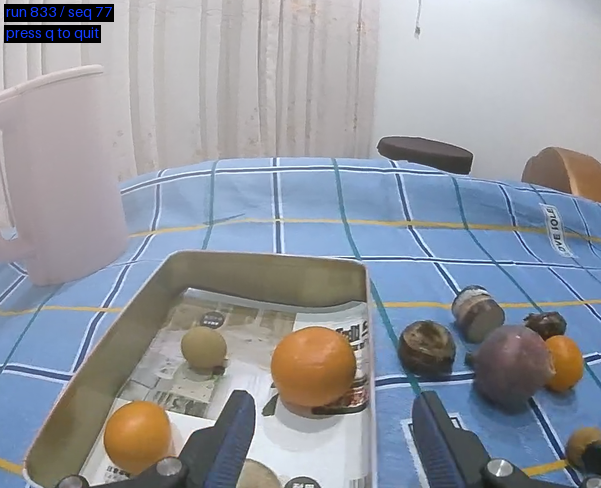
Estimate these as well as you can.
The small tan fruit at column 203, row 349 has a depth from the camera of 20.4 centimetres.
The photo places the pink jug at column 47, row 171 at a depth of 27.3 centimetres.
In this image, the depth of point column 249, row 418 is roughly 10.4 centimetres.
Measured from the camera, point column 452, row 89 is 226.8 centimetres away.
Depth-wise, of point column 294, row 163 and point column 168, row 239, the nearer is point column 168, row 239.
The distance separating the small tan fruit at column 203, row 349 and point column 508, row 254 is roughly 35.2 centimetres.
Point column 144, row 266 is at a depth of 32.9 centimetres.
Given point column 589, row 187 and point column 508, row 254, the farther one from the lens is point column 589, row 187.
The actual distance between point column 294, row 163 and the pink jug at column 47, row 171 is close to 29.9 centimetres.
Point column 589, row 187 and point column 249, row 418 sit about 156.0 centimetres from each other.
